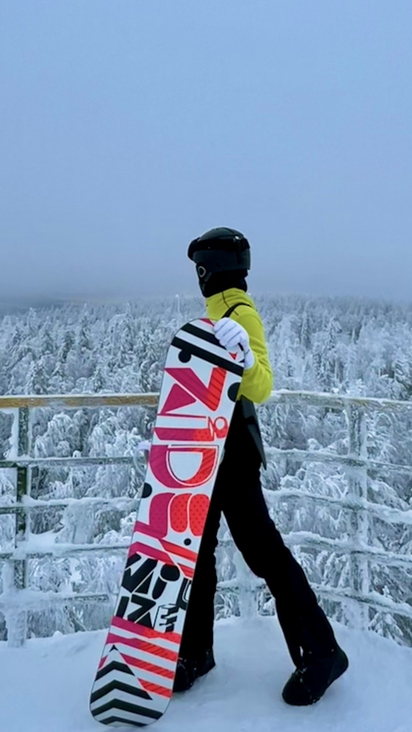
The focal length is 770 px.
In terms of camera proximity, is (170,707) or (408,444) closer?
(170,707)

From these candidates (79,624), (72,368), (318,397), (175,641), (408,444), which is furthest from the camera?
(72,368)

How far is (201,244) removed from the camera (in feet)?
13.8

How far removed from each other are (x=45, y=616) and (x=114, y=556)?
104 inches

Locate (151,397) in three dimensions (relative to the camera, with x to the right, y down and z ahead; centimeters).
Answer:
(-34, 17, 489)

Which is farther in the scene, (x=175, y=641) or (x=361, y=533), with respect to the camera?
(x=361, y=533)

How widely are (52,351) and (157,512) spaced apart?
70.6m

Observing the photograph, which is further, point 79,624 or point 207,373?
point 79,624

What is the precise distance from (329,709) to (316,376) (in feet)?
171

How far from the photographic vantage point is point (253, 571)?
14.9 feet

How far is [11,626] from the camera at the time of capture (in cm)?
479

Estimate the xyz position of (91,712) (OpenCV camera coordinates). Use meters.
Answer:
(-0.54, 1.60, 4.05)

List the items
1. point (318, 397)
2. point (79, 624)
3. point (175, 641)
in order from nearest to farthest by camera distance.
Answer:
point (175, 641) < point (318, 397) < point (79, 624)

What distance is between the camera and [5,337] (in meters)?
79.2

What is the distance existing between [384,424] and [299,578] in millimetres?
25405

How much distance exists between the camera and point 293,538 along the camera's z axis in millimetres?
5228

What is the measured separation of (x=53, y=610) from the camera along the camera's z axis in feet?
83.4

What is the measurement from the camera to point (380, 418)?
28085 millimetres

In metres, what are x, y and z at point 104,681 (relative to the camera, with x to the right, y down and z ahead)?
(-0.48, 1.45, 4.00)

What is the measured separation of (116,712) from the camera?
3989 mm

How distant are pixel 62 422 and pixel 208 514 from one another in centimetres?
3352

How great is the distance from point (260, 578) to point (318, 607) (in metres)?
0.47

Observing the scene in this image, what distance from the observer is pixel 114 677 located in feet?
13.1
